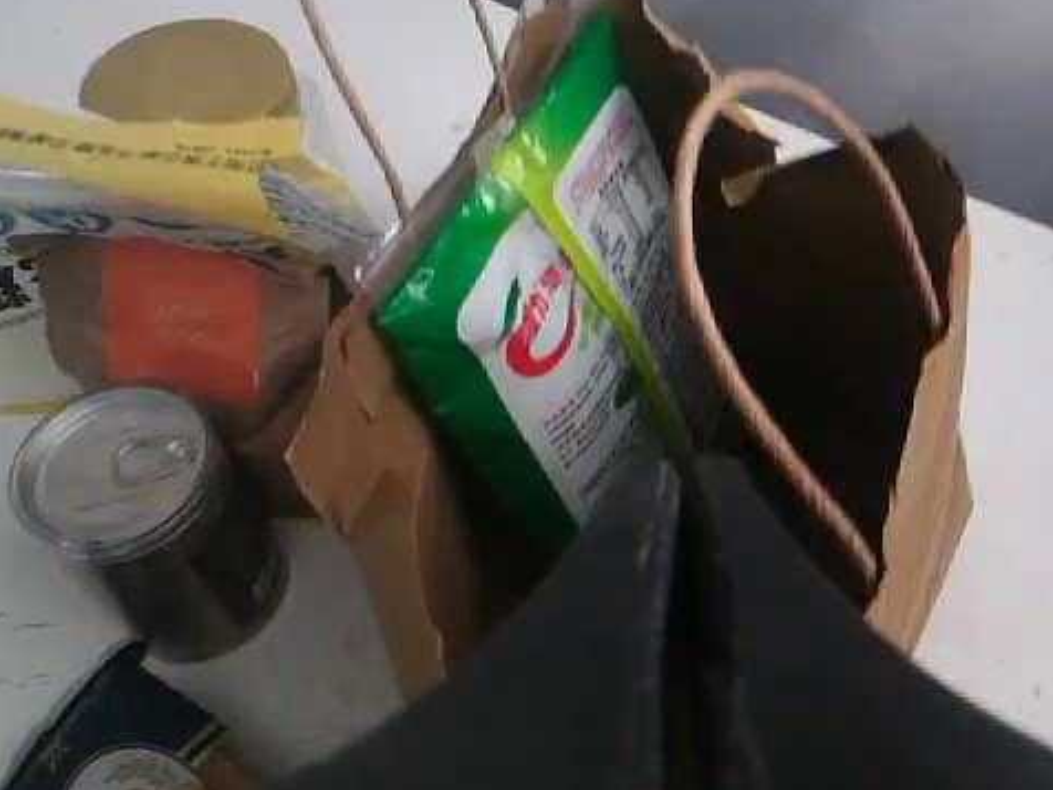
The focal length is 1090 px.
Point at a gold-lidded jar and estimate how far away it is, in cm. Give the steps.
Location: (189, 69)
Endpoints: (89, 70), (293, 70)
Size in the image = 293 - 89 = 204 px
Real size ≈ 9.1 cm
Distance from the camera = focal length × real size / size in the image = 1090 × 9.1 / 204 = 48.6 cm
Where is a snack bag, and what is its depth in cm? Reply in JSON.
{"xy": [547, 330], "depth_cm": 35.9}
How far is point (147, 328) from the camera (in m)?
0.464
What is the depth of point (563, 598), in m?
0.085
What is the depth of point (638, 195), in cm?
40.6
